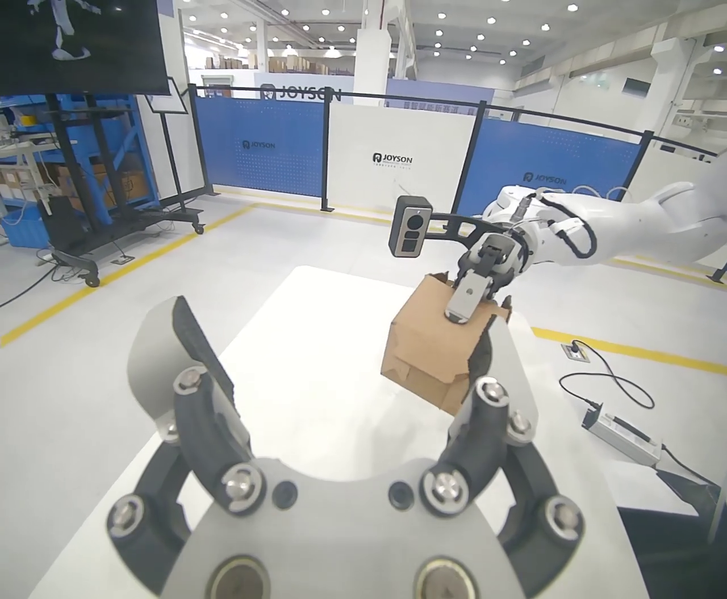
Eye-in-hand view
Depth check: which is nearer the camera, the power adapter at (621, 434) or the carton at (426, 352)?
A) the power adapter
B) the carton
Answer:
B
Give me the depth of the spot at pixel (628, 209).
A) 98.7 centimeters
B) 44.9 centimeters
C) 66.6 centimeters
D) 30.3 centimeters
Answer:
D
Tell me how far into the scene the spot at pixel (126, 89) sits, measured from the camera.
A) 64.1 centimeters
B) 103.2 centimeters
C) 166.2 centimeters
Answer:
C
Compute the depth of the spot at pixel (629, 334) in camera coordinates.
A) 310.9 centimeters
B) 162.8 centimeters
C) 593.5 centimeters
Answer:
B
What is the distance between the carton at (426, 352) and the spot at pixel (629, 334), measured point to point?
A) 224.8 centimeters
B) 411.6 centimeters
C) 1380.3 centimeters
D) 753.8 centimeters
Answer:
A
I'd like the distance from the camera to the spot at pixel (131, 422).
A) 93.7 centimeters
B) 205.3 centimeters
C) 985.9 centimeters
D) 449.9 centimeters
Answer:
A
